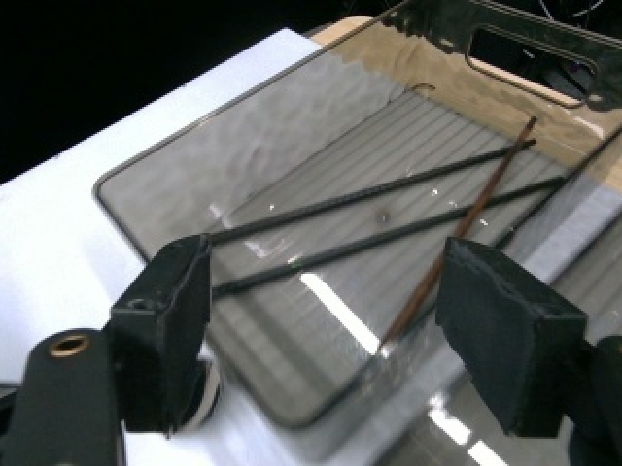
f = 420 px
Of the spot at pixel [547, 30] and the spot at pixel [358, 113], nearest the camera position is the spot at pixel [547, 30].
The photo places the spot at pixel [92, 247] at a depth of 277 mm.
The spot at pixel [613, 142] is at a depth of 195 mm.
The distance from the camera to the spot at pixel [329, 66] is 266 mm.
